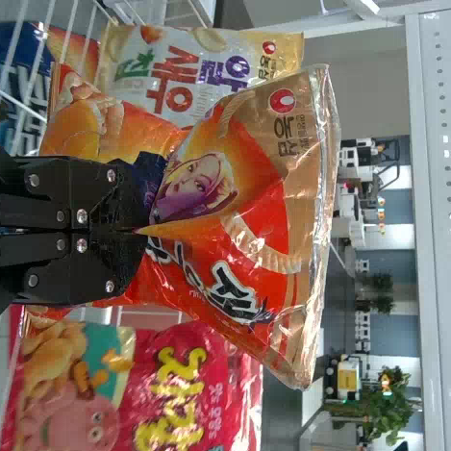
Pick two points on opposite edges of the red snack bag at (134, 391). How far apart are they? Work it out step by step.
Real size ≈ 21.3 cm
Edges: (11, 391), (261, 391)
Apparent size = 261 - 11 = 250 px
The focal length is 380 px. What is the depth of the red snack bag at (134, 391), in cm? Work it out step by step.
Depth = focal length * real size / apparent size = 380 * 21.3 / 250 = 32.4 cm
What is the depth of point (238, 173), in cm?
14.9
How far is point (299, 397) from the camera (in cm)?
508.1
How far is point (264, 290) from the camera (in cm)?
14.5
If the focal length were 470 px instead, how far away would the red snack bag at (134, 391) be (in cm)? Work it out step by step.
Depth = focal length * real size / apparent size = 470 * 21.3 / 250 = 40.0 cm
